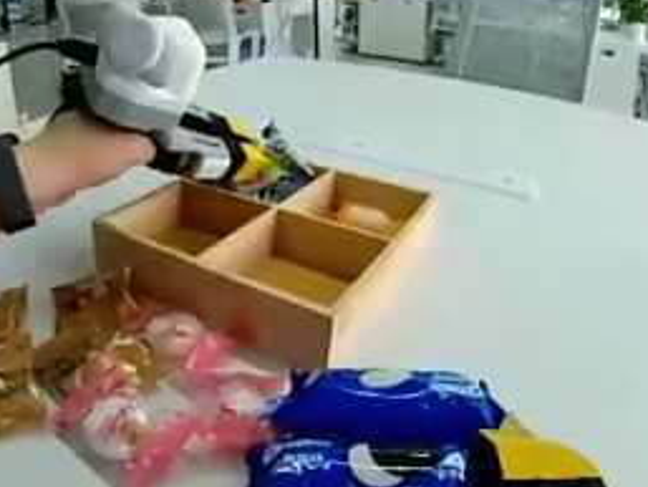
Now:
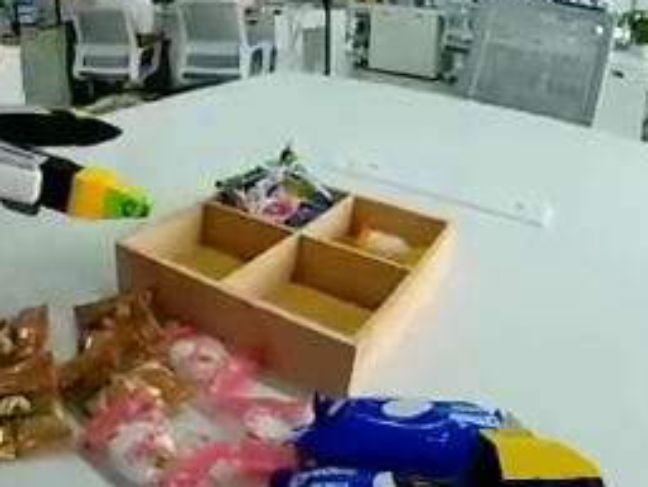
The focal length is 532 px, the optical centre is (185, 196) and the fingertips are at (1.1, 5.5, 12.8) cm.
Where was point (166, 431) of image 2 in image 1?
[139, 407]
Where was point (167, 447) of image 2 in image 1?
[140, 422]
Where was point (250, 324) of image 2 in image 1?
[228, 299]
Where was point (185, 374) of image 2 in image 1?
[160, 350]
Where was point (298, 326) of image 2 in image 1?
[275, 299]
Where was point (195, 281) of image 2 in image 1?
[172, 257]
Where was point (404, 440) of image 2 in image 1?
[382, 410]
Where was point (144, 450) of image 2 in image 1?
[118, 425]
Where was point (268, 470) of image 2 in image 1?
[243, 444]
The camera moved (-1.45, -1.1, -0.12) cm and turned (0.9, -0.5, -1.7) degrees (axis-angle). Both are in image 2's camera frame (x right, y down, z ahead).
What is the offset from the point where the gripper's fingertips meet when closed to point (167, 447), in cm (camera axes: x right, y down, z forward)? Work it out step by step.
Match in image 1: (140, 422)
Lens distortion: too large to triangulate
Estimated depth ≈ 24.4 cm
Right of the camera ≈ -0.9 cm
Down from the camera ≈ 12.5 cm
From the fingertips = (right, down, depth) - fingertips = (-0.9, 12.5, 24.4) - (1.1, 5.5, 12.8) = (-2.0, 7.0, 11.6) cm
If I closed now, would that point be between the fingertips? no
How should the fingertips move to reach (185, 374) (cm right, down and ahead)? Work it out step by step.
Match in image 1: (160, 350)
Lens distortion: small
With the camera's turn undone = (160, 350) rotated by (-0.9, 0.5, 1.7) degrees = (160, 358)
Parallax in x = 160 - 185 = -25 px
Pixels from centre = 160 - 185 = -25 px
Depth = (focal length * move right - pixels from centre * move ahead) / parallax = (532 * (-1.45) - (-25) * (-0.12)) / (-25) = (-771.4 - 3) / (-25) = -774.4 / (-25) = 31.0 cm
Right of the camera ≈ 0.0 cm
Down from the camera ≈ 10.8 cm
From the fingertips = (right, down, depth) - fingertips = (0.0, 10.8, 31.0) - (1.1, 5.5, 12.8) = (-1.1, 5.3, 18.2) cm
If I closed now, would that point be between the fingertips? no
